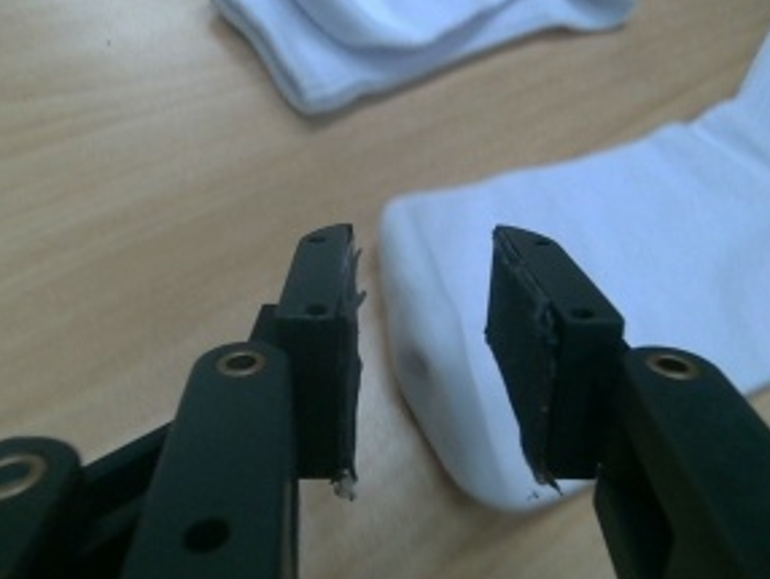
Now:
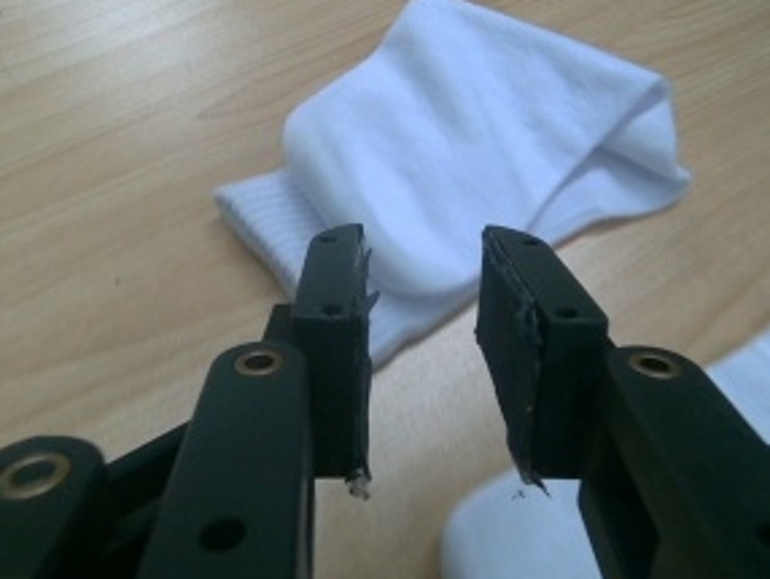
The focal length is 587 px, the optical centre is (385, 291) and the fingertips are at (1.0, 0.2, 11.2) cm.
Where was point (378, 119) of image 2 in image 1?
out of view
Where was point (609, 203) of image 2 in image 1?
[560, 12]
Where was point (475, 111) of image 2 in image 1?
out of view
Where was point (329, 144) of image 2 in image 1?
out of view
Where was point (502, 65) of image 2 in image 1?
out of view
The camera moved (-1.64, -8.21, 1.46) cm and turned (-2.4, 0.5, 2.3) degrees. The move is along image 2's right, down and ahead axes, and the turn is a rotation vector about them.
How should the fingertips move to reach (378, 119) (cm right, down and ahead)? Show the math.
Match in image 1: out of view, so can't triangulate
Estimated depth: about 18.7 cm
Right of the camera = (x - centre x) * depth / focal length = (378 - 385) * 18.7 / 587 = -0.2 cm
Down from the camera = (y - centre y) * depth / focal length = (119 - 291) * 18.7 / 587 = -5.5 cm
From the fingertips = (right, down, depth) - fingertips = (-0.2, -5.5, 18.7) - (1.0, 0.2, 11.2) = (-1.2, -5.7, 7.5) cm
Is that point where the fingertips would close? no
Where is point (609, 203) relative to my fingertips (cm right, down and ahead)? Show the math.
Match in image 1: (560, 12)
Lens distortion: small
Without the rotation = (560, 12) rotated by (2.4, -0.5, -2.3) degrees = (546, -25)
Disparity in y = -25 - 203 = -228 px
Pixels from centre = -25 - 291 = -316 px
Depth = (focal length * move down - pixels from centre * move ahead) / disparity = (587 * (-8.21) - (-316) * 1.46) / (-228) = (-4819.27 - (-461.36)) / (-228) = -4357.91 / (-228) = 19.1 cm
Right of the camera = (x - centre x) * depth / focal length = (609 - 385) * 19.1 / 587 = 7.3 cm
Down from the camera = (y - centre y) * depth / focal length = (203 - 291) * 19.1 / 587 = -2.9 cm
From the fingertips = (right, down, depth) - fingertips = (7.3, -2.9, 19.1) - (1.0, 0.2, 11.2) = (6.3, -3.1, 7.9) cm
Is that point where the fingertips would close? no
